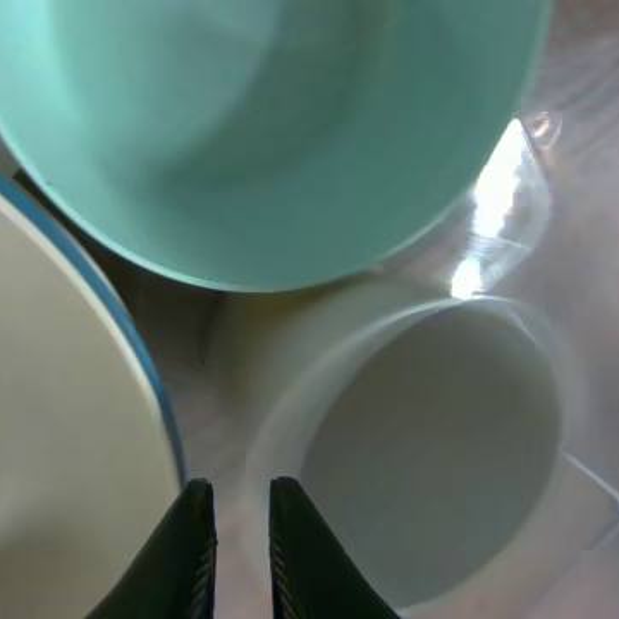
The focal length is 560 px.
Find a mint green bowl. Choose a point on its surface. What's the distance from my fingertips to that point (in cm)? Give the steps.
Where the fingertips would meet: at (242, 508), depth ≈ 9.5 cm
Mint green bowl: at (255, 136), depth ≈ 15.1 cm
Ahead = object depth − fingertip depth = 15.1 − 9.5 = 5.6 cm
Right of the fingertips ≈ 0.3 cm
Down from the fingertips ≈ -8.1 cm
Straight-line distance = √(ahead² + right² + down²) = √(5.6² + 0.3² + (-8.1)²) = 9.9 cm
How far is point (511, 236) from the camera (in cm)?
22.1
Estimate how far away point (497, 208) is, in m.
0.21
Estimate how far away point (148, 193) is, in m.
0.14
